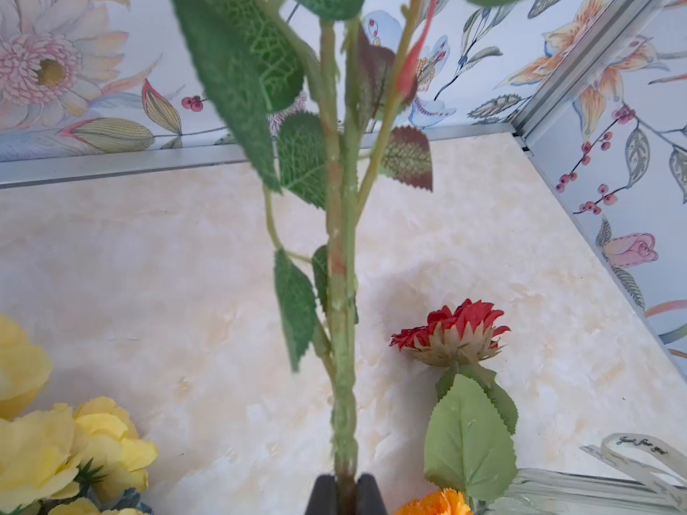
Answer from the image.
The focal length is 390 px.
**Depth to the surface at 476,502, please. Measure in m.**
0.291

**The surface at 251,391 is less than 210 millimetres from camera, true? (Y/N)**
N

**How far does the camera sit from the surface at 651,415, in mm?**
426

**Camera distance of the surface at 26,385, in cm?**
17.2

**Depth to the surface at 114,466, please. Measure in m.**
0.209

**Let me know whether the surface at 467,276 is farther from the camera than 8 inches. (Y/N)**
Y

